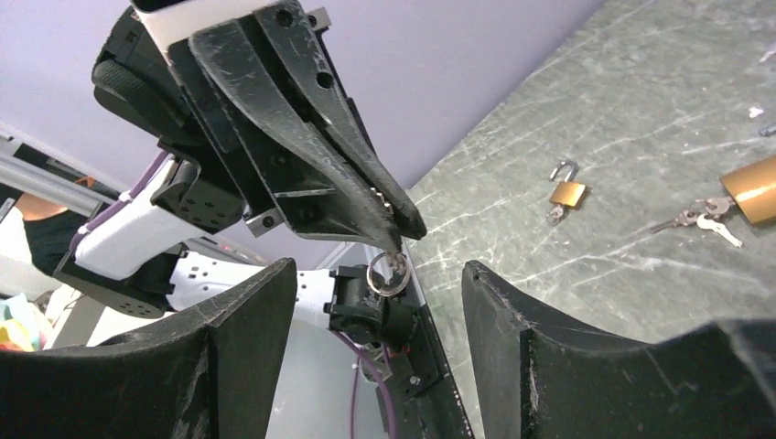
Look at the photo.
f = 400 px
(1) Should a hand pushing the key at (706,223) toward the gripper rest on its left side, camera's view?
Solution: no
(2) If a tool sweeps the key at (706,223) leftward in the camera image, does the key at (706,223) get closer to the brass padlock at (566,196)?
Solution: yes
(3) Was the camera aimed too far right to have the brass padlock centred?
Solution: no
